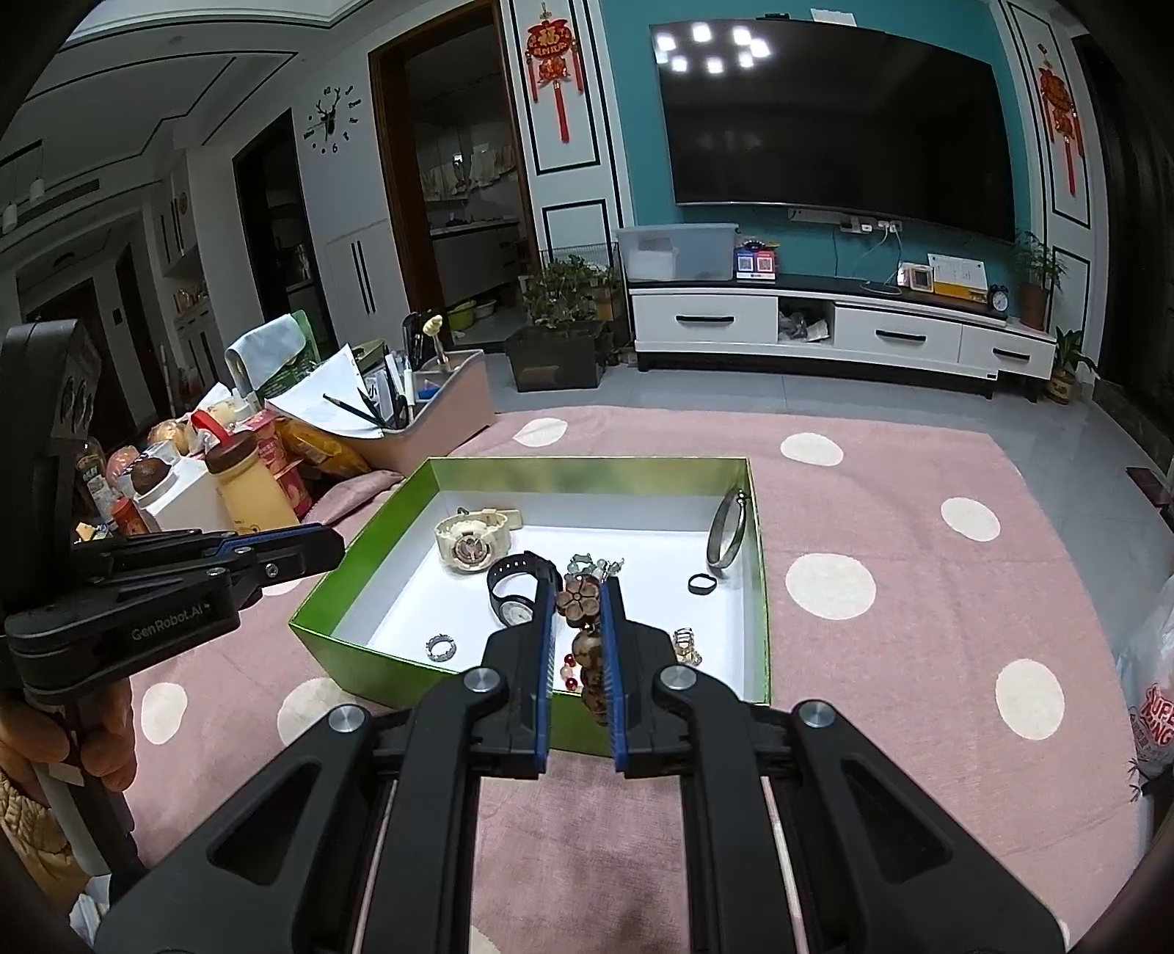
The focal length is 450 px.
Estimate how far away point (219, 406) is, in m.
0.540
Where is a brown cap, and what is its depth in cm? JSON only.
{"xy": [226, 455], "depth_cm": 33.2}
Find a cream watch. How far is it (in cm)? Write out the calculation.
Location: (470, 541)
Endpoints: (435, 539), (510, 541)
Size in the image = √((510 - 435)² + (541 - 539)²) = 75 px
Real size ≈ 6.1 cm
Distance = focal length × real size / size in the image = 450 × 6.1 / 75 = 36.6 cm
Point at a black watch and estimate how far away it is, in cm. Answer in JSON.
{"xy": [511, 607], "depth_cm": 29.1}
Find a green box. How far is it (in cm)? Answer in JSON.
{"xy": [373, 614], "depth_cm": 31.2}
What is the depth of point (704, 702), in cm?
6.9
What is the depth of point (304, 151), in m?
2.000
